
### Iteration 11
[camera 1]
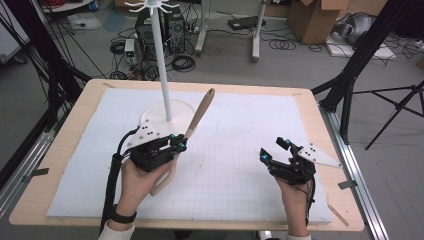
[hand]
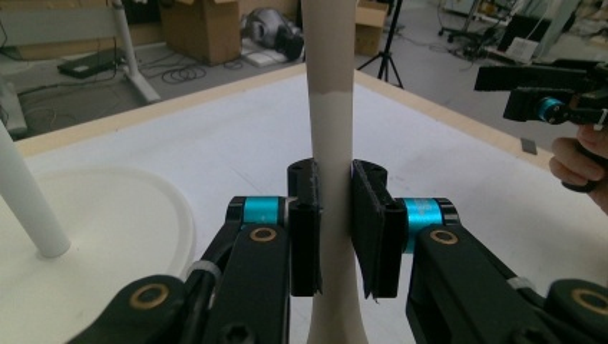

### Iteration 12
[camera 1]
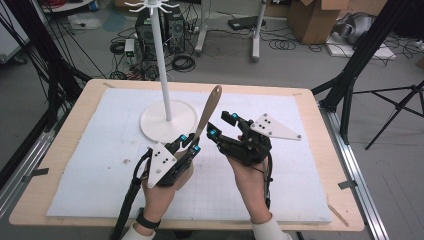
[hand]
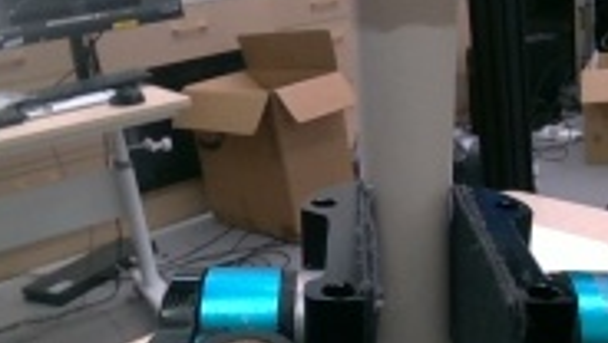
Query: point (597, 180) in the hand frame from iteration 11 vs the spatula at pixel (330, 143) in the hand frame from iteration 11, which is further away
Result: Farther: point (597, 180) in the hand frame from iteration 11
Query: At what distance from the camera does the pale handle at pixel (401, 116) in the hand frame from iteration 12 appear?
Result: Approximately 0.3 ft.
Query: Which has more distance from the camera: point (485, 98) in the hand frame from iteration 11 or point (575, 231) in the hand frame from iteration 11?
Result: Point (485, 98) in the hand frame from iteration 11, it's more distant.
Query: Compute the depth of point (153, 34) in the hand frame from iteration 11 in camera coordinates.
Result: 7.5 ft or so.
